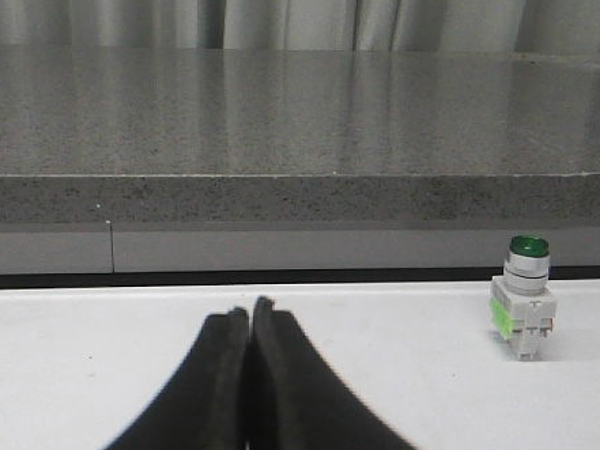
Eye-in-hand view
The range from the camera to the point at 199,242 is 53.7 cm.
Seen from the camera, the point at 8,21 lies at a depth of 104.4 cm.
The point at 464,400 is at a depth of 42.8 cm.
The Euclidean distance from the point at 132,16 to the point at 464,400 measures 87.8 cm.
Relative to the camera, the point at 146,269 sits at a depth of 54.2 cm.
